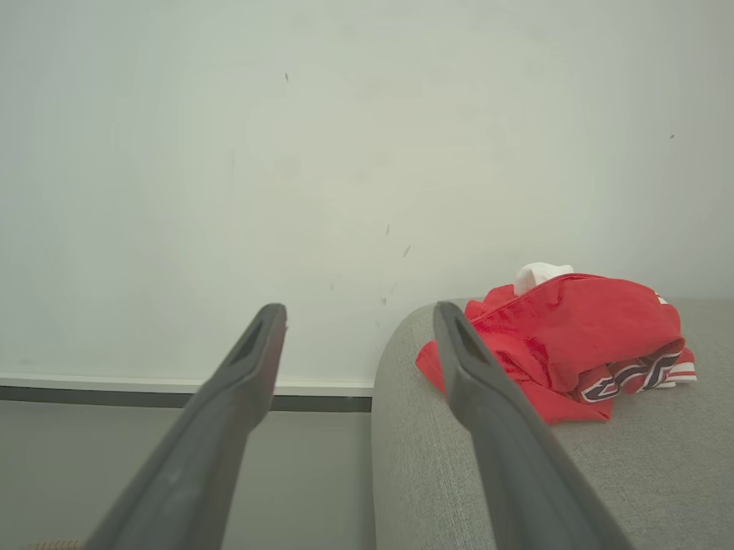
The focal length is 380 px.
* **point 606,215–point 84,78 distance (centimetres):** 77.9
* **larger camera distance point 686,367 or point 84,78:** point 84,78
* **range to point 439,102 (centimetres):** 52.4
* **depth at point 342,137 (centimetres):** 54.1
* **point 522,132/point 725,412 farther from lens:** point 522,132
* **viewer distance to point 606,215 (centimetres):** 57.8
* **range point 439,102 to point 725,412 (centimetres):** 46.5
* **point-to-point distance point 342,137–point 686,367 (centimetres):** 47.6
